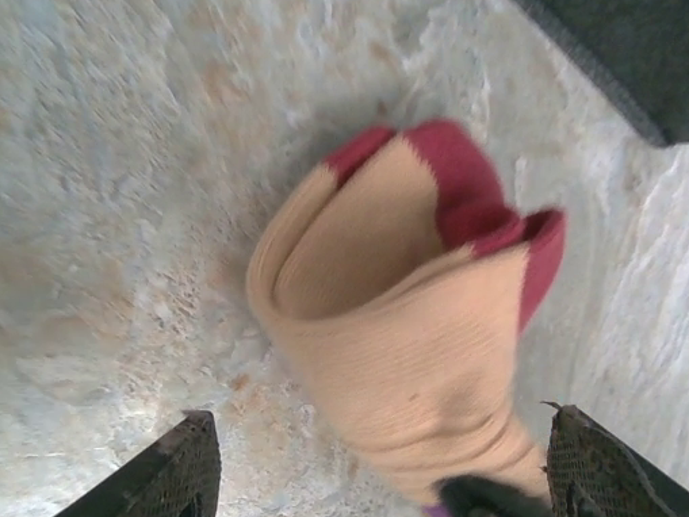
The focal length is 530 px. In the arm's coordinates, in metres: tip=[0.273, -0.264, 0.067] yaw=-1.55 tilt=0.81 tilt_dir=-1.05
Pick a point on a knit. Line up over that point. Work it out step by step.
Knit: pixel (425, 340)
Spot straight below the gripper: (224, 359)
Gap right in the picture ≈ 0.032 m
Gap up in the picture ≈ 0.007 m
Picture right, in the arm's axes = (cos(yaw), sin(yaw)) = (cos(-1.55), sin(-1.55)) = (0.021, -1.000)
Picture up, in the arm's axes = (-sin(yaw), cos(yaw)) = (1.000, 0.021)
Move = gap right * picture right + gap up * picture up = 0.032 * (0.021, -1.000) + 0.007 * (1.000, 0.021) = (0.008, -0.032) m
Target = tip + move = (0.273, -0.264) + (0.008, -0.032) = (0.281, -0.296) m
Distance to move = sqrt(0.008^2 + (-0.032)^2) = 0.033 m
Lined up before moving (within 0.02 m)? 0.033 >= 0.02, so no
